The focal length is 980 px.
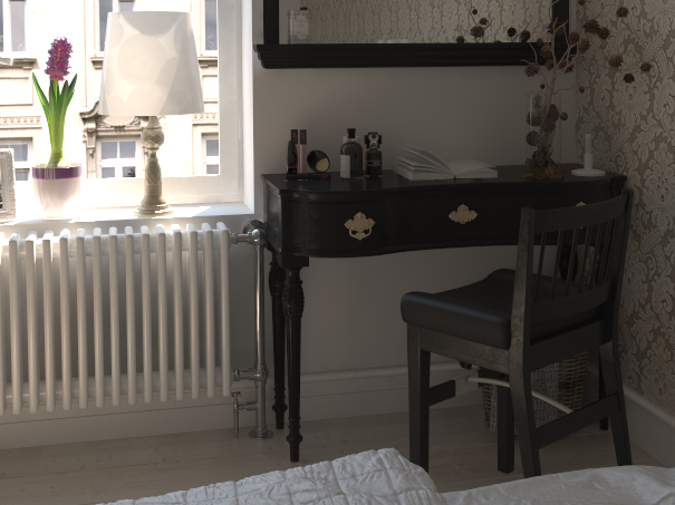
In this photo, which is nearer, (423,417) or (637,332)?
(423,417)

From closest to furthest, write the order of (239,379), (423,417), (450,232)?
1. (423,417)
2. (450,232)
3. (239,379)

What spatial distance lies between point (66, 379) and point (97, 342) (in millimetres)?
138

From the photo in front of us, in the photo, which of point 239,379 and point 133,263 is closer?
point 133,263

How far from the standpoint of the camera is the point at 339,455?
3.10 metres

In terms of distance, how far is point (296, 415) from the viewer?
303 centimetres

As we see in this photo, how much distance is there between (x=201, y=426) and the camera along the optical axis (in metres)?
3.29

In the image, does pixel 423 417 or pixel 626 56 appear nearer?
pixel 423 417

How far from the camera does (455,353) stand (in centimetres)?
253

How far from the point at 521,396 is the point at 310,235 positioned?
0.78 m

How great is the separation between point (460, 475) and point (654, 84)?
1.27m

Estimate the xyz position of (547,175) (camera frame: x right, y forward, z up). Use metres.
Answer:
(0.65, 3.05, 0.24)

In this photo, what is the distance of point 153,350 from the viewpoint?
3.22 meters

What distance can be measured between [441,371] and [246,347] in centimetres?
68

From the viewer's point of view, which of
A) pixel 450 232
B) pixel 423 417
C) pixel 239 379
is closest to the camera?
pixel 423 417

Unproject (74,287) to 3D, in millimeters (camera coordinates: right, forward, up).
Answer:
(-820, 3117, -104)

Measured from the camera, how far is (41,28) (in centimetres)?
317

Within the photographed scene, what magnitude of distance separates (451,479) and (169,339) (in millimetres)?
977

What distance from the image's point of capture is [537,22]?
10.8 feet

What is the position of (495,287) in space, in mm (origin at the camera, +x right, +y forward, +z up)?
(436, 2757, -92)

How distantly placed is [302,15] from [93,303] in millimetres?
1122

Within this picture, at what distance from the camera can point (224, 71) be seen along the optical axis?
10.9ft

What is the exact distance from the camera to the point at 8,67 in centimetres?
317
